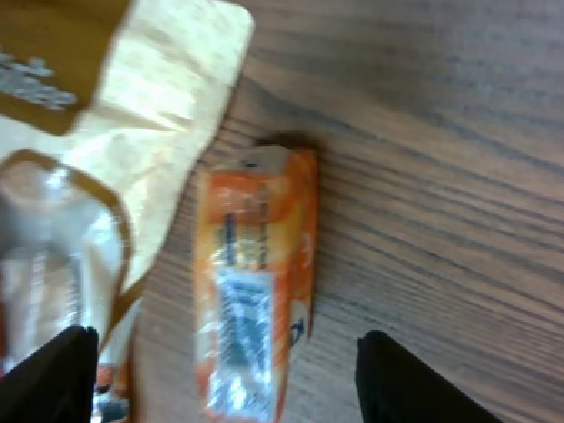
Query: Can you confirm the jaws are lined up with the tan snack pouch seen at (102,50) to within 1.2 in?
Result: no
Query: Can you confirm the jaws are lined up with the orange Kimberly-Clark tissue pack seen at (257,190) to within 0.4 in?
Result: no
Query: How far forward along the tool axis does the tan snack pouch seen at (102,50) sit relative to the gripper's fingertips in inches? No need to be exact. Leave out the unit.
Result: 4
